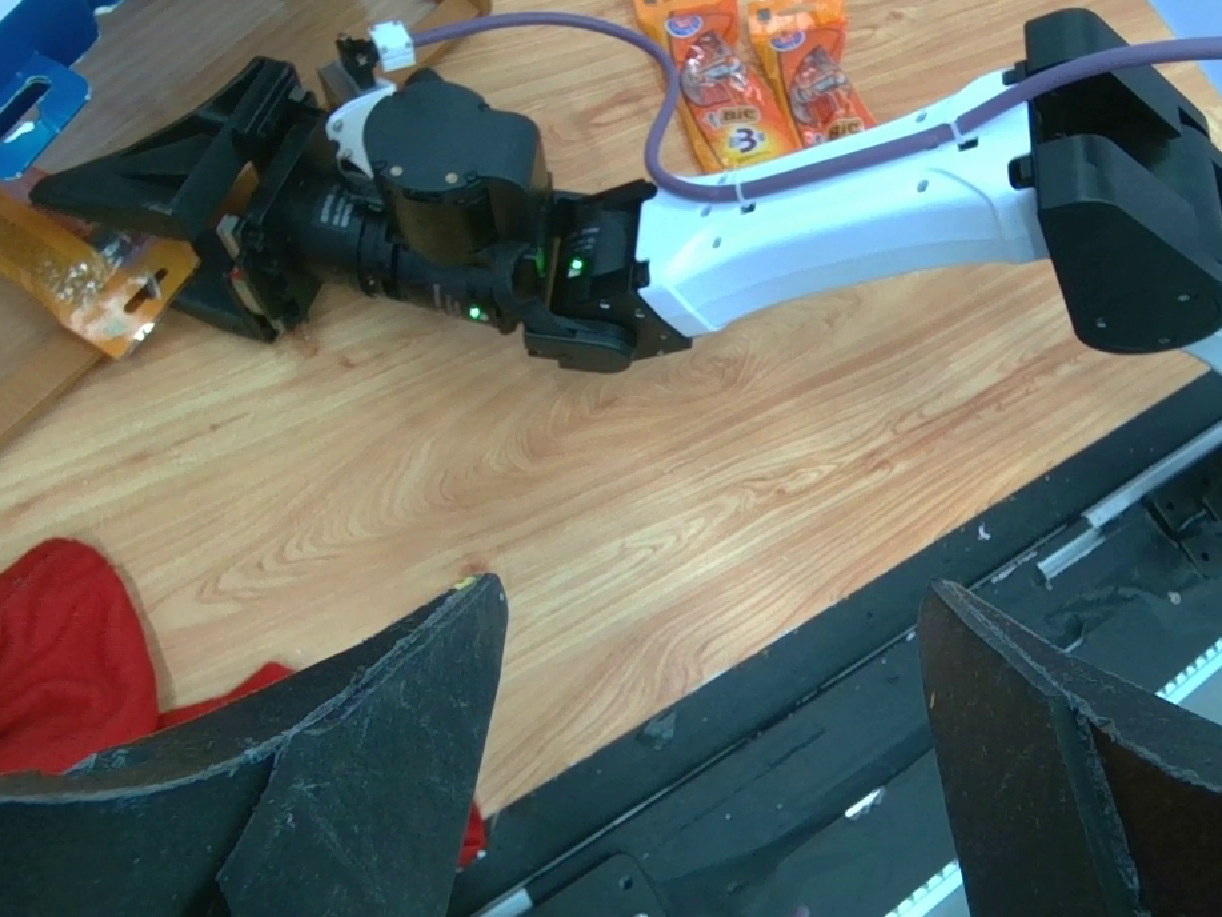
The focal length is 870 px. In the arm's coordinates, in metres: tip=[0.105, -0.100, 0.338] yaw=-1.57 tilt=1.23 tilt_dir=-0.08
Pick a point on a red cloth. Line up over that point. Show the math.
Red cloth: pixel (20, 691)
Spot straight below the gripper: (568, 732)
Error right in the picture ≈ -0.247 m
Error up in the picture ≈ 0.008 m
Picture right, in the arm's axes = (cos(yaw), sin(yaw)) = (cos(-1.57), sin(-1.57)) = (0.001, -1.000)
Picture up, in the arm's axes = (-sin(yaw), cos(yaw)) = (1.000, 0.001)
Move = error right × picture right + error up × picture up = -0.247 × (0.001, -1.000) + 0.008 × (1.000, 0.001) = (0.008, 0.247) m
Goal = tip + move = (0.105, -0.100) + (0.008, 0.247) = (0.113, 0.147) m
Distance to move = √(0.008² + 0.247²) = 0.247 m
Lined up before moving (within 0.02 m)? 0.247 ≥ 0.02, so no
